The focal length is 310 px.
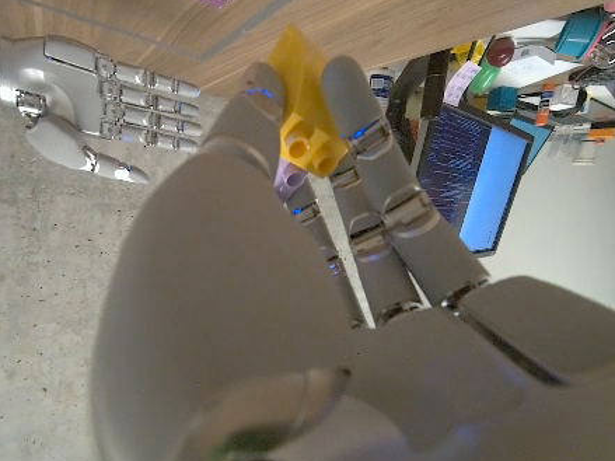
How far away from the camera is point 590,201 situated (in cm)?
178.8

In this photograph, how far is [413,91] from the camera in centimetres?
79.7

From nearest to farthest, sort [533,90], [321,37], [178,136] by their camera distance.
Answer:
[178,136]
[321,37]
[533,90]

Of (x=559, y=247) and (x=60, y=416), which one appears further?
(x=559, y=247)

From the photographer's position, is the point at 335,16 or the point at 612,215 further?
the point at 612,215

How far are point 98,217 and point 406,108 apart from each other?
0.81 meters

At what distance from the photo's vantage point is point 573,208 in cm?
183.6

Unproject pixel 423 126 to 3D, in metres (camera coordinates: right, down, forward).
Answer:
(0.237, -0.197, 0.705)

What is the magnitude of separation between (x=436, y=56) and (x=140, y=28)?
509 millimetres

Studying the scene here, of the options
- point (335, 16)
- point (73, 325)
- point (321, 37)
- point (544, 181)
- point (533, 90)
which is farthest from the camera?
point (544, 181)

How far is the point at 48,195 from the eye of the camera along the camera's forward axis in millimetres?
640

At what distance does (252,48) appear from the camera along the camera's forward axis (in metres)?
0.56

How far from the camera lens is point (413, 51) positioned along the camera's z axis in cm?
54.4

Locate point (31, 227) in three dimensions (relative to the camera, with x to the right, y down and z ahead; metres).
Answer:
(-0.620, -0.007, 0.625)

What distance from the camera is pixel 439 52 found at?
59.9 centimetres

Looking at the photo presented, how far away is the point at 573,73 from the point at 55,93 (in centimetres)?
119.7

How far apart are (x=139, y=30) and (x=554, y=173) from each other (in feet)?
6.96

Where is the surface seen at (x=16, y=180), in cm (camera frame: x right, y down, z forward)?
(-62.4, -10.0, 59.8)

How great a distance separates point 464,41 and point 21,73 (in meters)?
0.56

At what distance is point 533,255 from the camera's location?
1961 mm

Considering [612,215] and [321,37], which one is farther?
[612,215]

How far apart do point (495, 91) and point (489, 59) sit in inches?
14.56

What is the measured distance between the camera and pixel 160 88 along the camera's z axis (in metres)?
0.36
